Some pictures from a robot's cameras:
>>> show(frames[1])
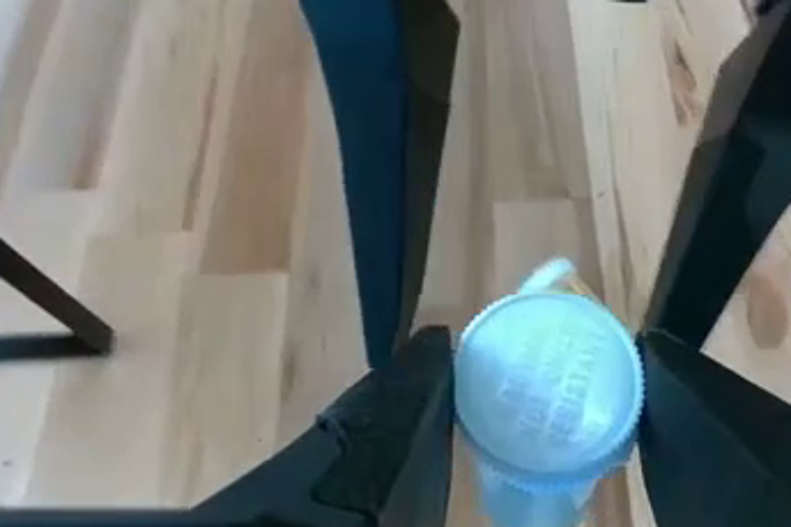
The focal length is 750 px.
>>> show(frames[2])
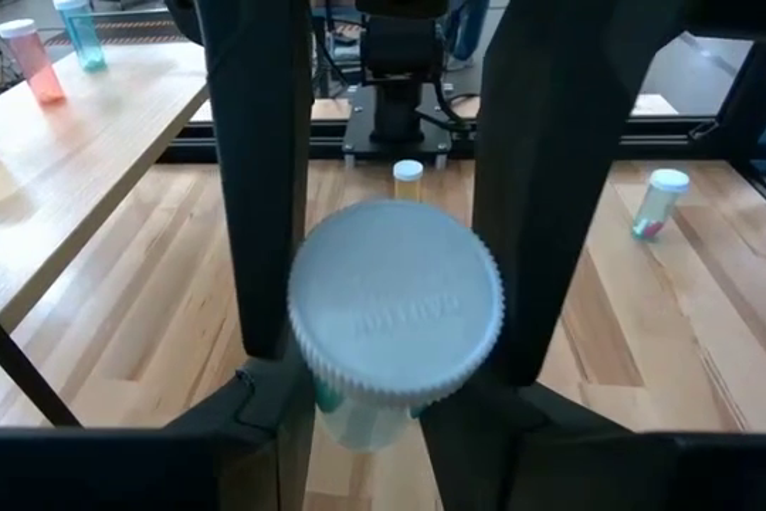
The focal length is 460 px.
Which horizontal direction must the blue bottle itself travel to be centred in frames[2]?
Right.

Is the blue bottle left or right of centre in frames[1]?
Right.

